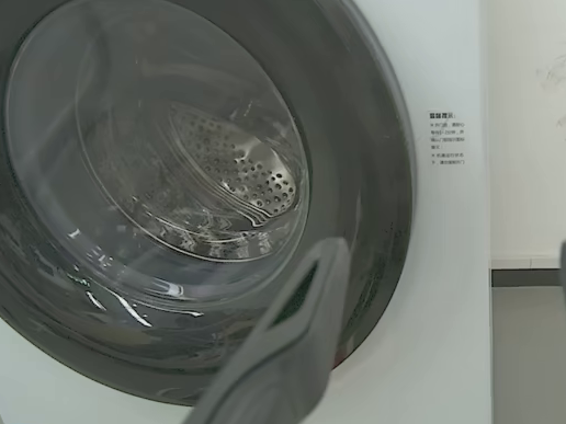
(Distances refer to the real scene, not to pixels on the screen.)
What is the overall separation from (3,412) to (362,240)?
1.841 feet

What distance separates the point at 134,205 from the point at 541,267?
0.823 m

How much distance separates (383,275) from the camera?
0.464 metres

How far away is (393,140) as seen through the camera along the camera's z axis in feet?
1.376

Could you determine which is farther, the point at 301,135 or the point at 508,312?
the point at 508,312

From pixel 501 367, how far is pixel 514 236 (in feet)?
1.019

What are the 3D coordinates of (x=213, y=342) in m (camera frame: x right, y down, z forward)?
(-0.065, 0.127, 0.568)

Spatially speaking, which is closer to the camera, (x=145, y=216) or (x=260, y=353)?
(x=260, y=353)

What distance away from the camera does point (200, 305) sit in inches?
24.00

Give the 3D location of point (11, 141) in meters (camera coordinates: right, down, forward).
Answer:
(-0.252, -0.067, 0.615)

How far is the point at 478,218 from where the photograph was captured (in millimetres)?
462

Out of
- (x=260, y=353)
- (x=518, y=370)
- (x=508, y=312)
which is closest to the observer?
(x=260, y=353)

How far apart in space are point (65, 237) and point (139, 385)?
0.566ft

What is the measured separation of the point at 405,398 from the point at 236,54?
1.254 feet

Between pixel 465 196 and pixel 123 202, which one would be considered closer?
pixel 465 196

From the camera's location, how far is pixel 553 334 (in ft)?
3.038

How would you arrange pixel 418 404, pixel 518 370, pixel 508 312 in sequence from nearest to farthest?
1. pixel 418 404
2. pixel 518 370
3. pixel 508 312

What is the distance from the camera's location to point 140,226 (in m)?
0.651

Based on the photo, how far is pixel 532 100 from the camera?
3.135 ft

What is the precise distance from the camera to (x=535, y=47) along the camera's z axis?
36.18 inches

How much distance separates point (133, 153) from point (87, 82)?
0.253 ft

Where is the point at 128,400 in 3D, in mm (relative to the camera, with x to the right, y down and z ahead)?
(-172, 218, 696)

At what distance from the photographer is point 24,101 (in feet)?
1.969
